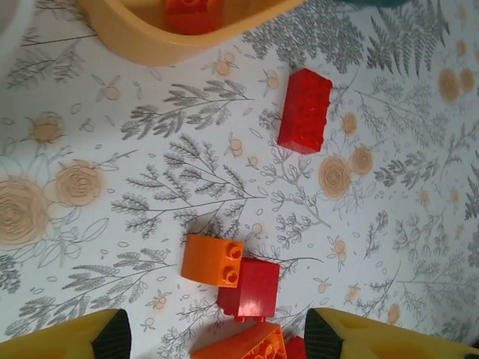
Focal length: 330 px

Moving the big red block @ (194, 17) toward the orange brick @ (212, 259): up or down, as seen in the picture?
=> Down
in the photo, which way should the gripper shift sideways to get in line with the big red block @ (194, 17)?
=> Left
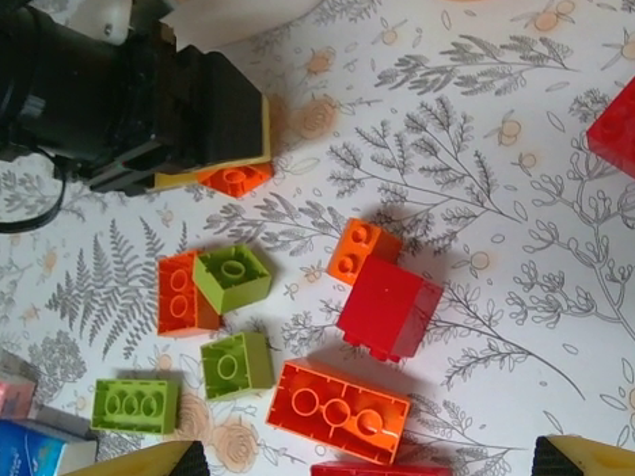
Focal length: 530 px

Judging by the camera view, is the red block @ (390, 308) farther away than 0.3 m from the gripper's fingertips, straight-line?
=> No
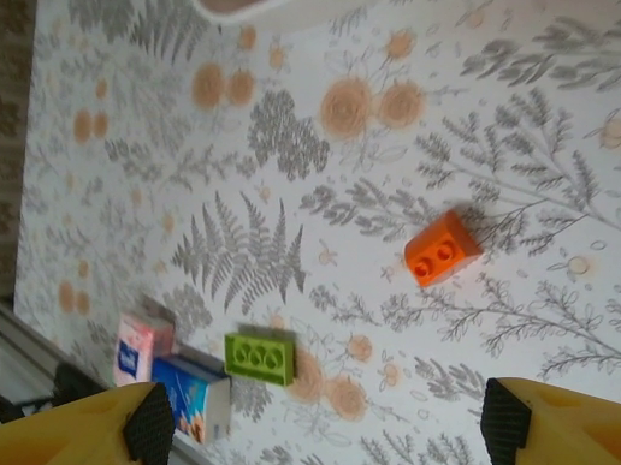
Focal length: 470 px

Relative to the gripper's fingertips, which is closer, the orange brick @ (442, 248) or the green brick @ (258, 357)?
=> The orange brick
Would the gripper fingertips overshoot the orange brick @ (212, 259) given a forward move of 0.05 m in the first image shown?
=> No
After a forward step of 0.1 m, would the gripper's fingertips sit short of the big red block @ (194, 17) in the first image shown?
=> Yes
